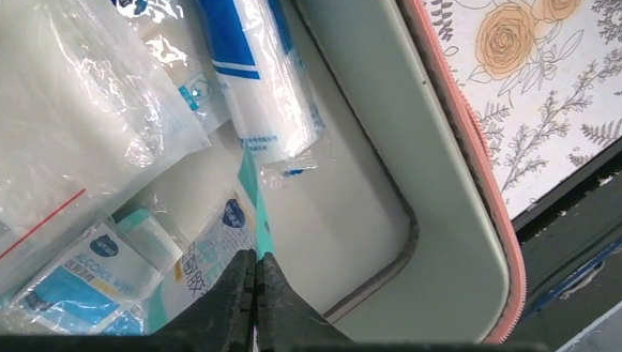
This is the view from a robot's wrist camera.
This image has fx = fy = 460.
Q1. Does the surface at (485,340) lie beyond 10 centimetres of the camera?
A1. yes

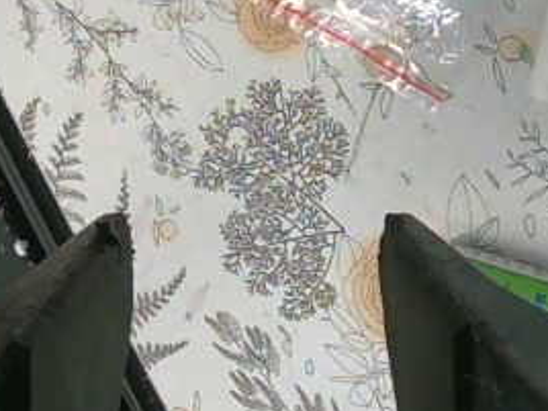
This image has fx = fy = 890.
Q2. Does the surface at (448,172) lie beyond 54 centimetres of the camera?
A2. no

